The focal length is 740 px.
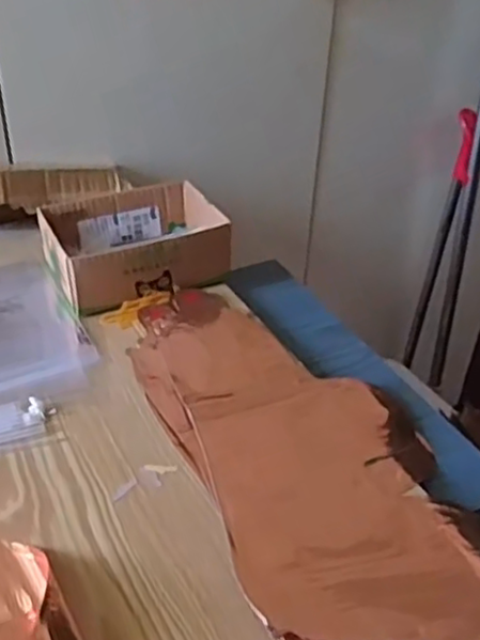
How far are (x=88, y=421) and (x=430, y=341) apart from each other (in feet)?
3.180

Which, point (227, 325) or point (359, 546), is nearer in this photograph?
point (359, 546)

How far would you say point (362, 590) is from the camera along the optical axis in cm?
53.5

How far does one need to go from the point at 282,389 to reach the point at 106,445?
0.555 ft

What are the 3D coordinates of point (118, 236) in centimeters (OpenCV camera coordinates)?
(-14.4, -9.8, 86.4)

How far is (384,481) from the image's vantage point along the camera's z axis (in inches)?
23.93

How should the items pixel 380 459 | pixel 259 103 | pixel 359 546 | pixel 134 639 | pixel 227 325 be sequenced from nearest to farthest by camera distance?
pixel 134 639 → pixel 359 546 → pixel 380 459 → pixel 227 325 → pixel 259 103

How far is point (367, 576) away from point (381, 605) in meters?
0.024

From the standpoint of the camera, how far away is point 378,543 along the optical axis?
1.844 feet

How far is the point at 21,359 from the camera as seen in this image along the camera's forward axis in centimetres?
71.7

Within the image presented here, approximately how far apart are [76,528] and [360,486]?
0.746 feet

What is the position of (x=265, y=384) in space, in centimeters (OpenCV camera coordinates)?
(2.3, 5.9, 68.4)

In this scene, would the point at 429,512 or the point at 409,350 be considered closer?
the point at 429,512

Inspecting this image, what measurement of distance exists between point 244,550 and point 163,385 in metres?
0.194

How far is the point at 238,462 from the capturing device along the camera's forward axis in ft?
2.004

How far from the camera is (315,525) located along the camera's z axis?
22.53 inches

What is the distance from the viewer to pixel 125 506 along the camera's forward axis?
578 mm

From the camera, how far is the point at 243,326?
0.760 metres

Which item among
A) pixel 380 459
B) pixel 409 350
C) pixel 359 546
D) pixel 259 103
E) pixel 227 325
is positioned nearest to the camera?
pixel 359 546

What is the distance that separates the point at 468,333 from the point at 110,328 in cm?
108.1

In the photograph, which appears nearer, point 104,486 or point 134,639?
point 134,639

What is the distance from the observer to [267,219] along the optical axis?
118.2 cm

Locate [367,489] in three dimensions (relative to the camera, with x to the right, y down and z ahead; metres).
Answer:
(0.101, 0.136, 0.598)
